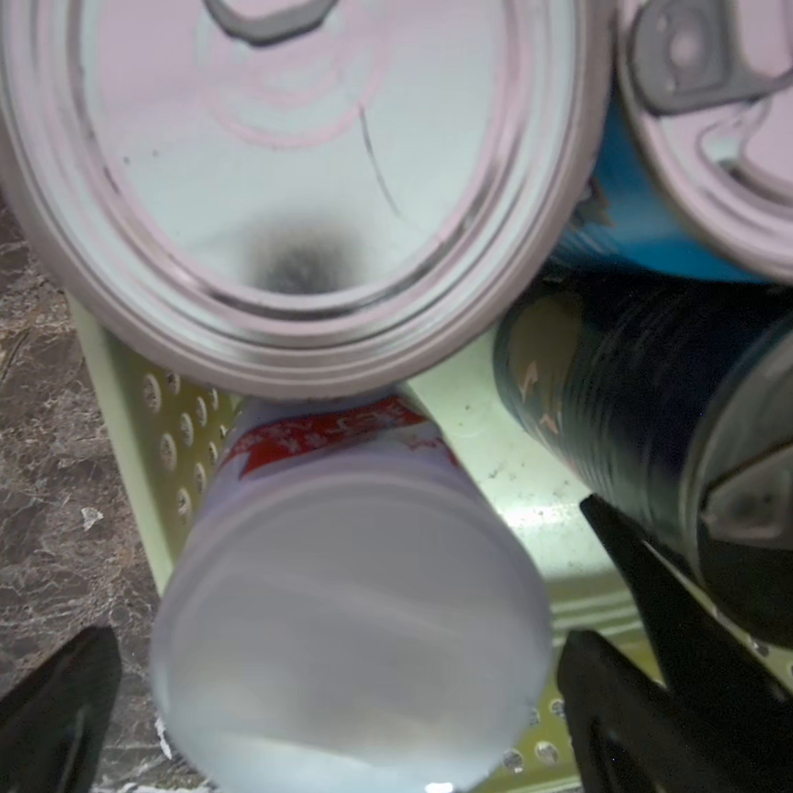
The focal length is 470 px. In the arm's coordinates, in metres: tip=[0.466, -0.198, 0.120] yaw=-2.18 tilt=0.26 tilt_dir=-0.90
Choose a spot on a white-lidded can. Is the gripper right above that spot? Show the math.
White-lidded can: at (350, 646)
Going straight down, the gripper lands at: (337, 653)
Gap right in the picture: about 0.001 m
Gap up in the picture: about 0.020 m
Picture right, in the arm's axes = (cos(yaw), sin(yaw)) = (cos(-2.18), sin(-2.18)) = (-0.572, -0.820)
Picture up, in the arm's axes = (-sin(yaw), cos(yaw)) = (0.820, -0.572)
Move = gap right * picture right + gap up * picture up = 0.001 * (-0.572, -0.820) + 0.020 * (0.820, -0.572) = (0.016, -0.012) m
New position = tip + move = (0.466, -0.198) + (0.016, -0.012) = (0.482, -0.210) m
Distance to move = sqrt(0.016^2 + (-0.012)^2) = 0.02000 m
Lined up (within 0.02 m)? 0.02000 >= 0.02, so no
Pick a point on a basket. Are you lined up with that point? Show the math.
Basket: at (529, 476)
Going straight down, the gripper lands at: (337, 653)
Gap right in the picture: about 0.091 m
Gap up in the picture: about -0.007 m (measured in the arm's xy plane; from this camera angle, the point appears above the landing spot)
Picture right, in the arm's axes = (cos(yaw), sin(yaw)) = (cos(-2.18), sin(-2.18)) = (-0.572, -0.820)
Picture up, in the arm's axes = (-sin(yaw), cos(yaw)) = (0.820, -0.572)
Move = gap right * picture right + gap up * picture up = 0.091 * (-0.572, -0.820) + (-0.007) * (0.820, -0.572) = (-0.058, -0.071) m
New position = tip + move = (0.466, -0.198) + (-0.058, -0.071) = (0.408, -0.269) m
Distance to move = sqrt((-0.058)^2 + (-0.071)^2) = 0.092 m
Lined up (within 0.02 m)? 0.092 >= 0.02, so no
